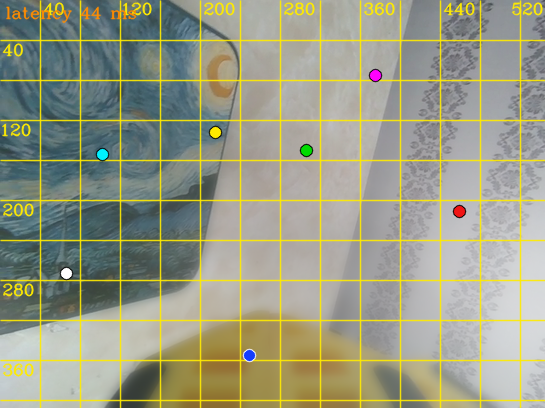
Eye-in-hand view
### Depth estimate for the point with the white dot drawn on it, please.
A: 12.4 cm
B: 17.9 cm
A

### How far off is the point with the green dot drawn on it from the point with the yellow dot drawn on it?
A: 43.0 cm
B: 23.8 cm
B

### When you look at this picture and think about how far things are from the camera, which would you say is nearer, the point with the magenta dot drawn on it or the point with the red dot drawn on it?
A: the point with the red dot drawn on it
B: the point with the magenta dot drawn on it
B

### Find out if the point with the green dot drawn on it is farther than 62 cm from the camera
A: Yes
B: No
B

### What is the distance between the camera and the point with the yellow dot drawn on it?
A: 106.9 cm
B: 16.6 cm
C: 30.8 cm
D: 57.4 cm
B

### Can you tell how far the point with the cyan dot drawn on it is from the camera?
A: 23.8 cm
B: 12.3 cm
B

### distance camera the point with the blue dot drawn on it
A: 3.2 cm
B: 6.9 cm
B

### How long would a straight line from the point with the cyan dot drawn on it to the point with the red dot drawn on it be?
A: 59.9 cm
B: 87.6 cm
A

